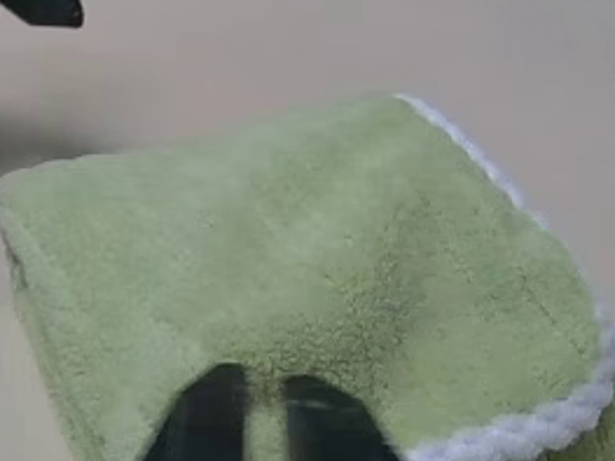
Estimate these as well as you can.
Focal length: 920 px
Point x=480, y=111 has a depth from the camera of 0.424 m.
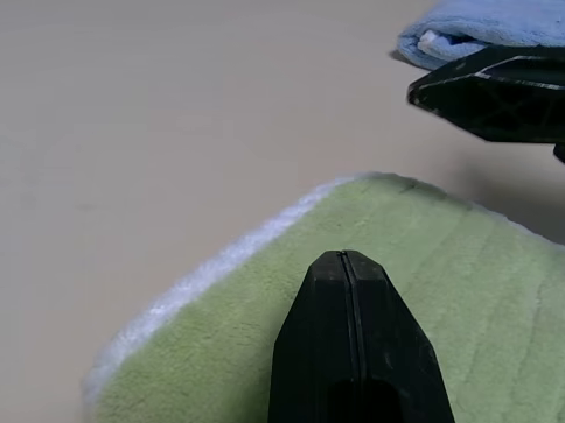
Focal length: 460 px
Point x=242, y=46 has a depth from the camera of 0.415 m.
